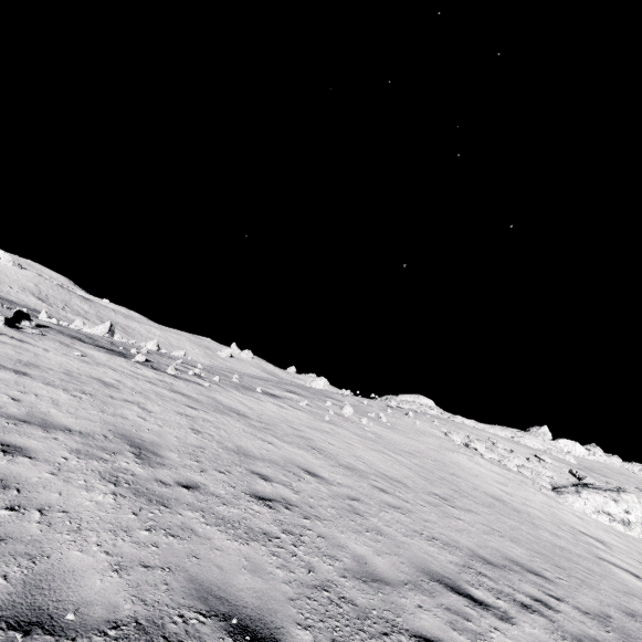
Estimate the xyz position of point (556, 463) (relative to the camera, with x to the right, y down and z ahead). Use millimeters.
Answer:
(18920, 11548, 28198)

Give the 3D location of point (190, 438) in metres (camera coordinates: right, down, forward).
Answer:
(-2.88, 2.62, 7.90)

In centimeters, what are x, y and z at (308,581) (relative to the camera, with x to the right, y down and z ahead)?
(-14, 320, 435)

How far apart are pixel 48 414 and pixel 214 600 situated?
4777 mm

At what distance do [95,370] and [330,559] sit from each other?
9012mm

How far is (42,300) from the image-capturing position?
205ft

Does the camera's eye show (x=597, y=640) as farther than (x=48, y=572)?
Yes

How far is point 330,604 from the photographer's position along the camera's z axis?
4.06 m

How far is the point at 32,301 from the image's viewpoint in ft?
193

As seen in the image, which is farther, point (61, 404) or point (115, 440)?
point (61, 404)

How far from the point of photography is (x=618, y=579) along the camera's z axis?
1101cm

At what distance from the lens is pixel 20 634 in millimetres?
2375

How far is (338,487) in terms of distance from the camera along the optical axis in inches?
336

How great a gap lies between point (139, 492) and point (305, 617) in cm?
267

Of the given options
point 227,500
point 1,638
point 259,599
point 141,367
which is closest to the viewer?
point 1,638

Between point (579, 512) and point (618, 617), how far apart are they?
1414cm

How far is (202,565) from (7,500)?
2105 mm

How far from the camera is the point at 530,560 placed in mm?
9060

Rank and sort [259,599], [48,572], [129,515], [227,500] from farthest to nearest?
[227,500] > [129,515] > [259,599] > [48,572]

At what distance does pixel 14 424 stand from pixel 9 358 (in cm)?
446

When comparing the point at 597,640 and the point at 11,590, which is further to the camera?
the point at 597,640

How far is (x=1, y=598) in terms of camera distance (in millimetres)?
2616

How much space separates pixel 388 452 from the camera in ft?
49.8
